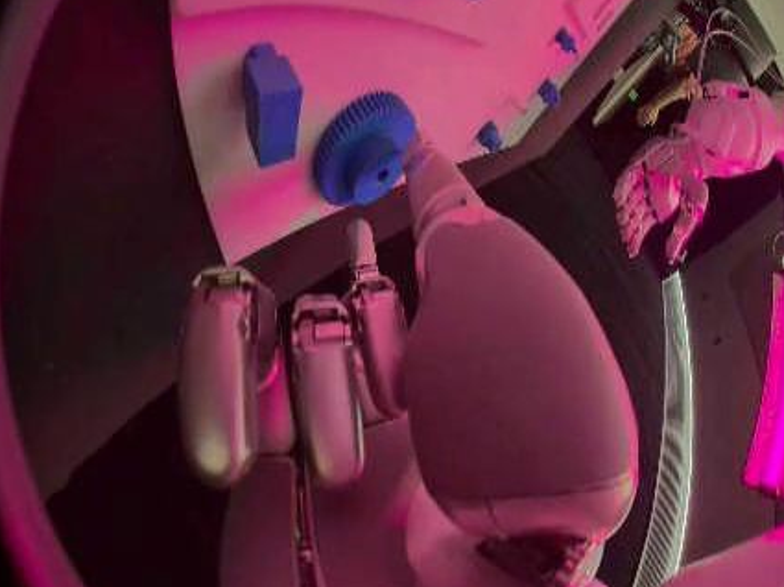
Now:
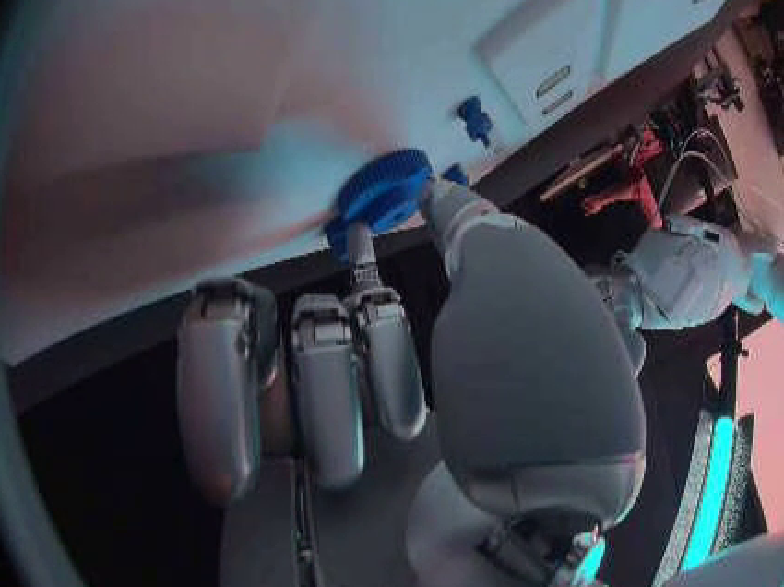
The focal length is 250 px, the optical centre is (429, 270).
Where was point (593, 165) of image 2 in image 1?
[638, 73]
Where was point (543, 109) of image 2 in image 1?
[597, 26]
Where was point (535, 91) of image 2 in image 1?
[593, 15]
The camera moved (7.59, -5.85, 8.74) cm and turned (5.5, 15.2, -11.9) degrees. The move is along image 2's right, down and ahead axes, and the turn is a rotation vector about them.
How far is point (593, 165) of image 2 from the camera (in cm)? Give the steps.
In image 1: (638, 73)
Lens distortion: too large to triangulate
Depth ≈ 127.5 cm
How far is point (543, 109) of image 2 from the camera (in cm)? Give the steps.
In image 1: (597, 26)
Lens distortion: too large to triangulate
Depth ≈ 14.7 cm
